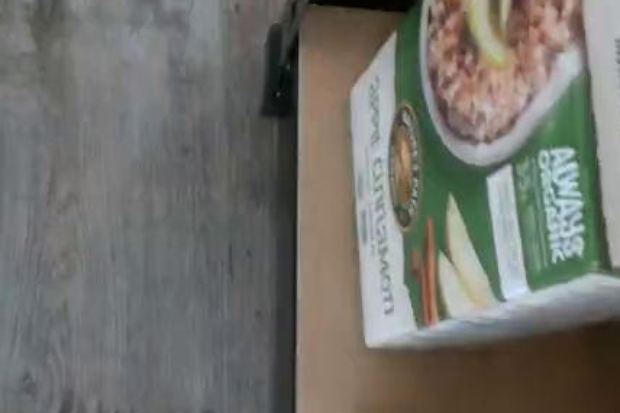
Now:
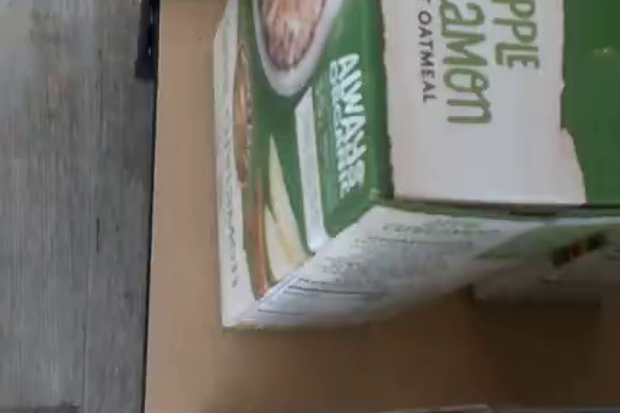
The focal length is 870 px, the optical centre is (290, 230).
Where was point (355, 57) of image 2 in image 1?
[570, 151]
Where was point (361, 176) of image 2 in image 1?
[579, 249]
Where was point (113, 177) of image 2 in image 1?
[242, 206]
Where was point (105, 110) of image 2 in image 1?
[233, 146]
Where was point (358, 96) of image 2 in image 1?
[575, 183]
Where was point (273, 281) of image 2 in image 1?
[446, 316]
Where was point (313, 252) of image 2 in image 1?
[505, 300]
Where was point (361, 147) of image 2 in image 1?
[579, 225]
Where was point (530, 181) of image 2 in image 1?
out of view
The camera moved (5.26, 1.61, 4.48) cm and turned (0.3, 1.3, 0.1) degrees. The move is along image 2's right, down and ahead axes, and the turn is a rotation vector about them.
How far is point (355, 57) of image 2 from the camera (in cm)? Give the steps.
Same point in image 1: (570, 151)
Lens distortion: small
With the camera's turn undone = (570, 151) rotated by (-0.3, -1.3, -0.1) degrees = (548, 156)
Shift in x = 548 − 355 = 193 px
Pixels from centre = 548 − 290 = 258 px
Depth = (focal length × move right − pixels from centre × move ahead) ÷ shift = (870 × 5.26 − 258 × 4.48) ÷ 193 = (4576.2 − 1155.84) ÷ 193 = 3420.36 ÷ 193 = 17.7 cm
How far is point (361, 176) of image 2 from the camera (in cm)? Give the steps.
Same point in image 1: (579, 249)
Lens distortion: small
With the camera's turn undone = (579, 249) rotated by (-0.3, -1.3, -0.1) degrees = (557, 253)
Shift in x = 557 − 361 = 196 px
Pixels from centre = 557 − 290 = 267 px
Depth = (focal length × move right − pixels from centre × move ahead) ÷ shift = (870 × 5.26 − 267 × 4.48) ÷ 196 = (4576.2 − 1196.16) ÷ 196 = 3380.04 ÷ 196 = 17.2 cm
